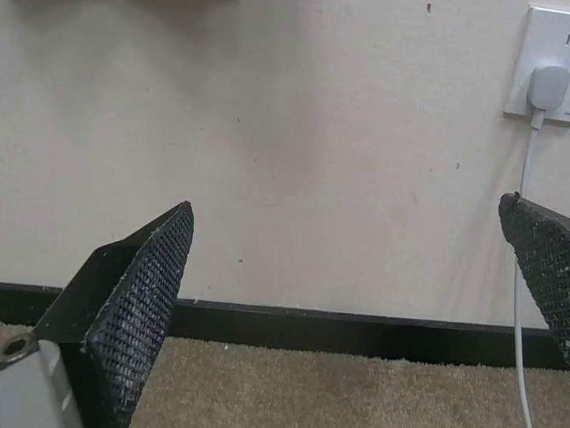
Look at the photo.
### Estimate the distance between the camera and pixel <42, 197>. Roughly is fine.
51 cm

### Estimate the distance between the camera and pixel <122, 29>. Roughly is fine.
41 cm

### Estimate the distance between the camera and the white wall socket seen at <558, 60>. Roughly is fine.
36 cm

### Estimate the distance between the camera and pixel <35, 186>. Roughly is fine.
51 cm

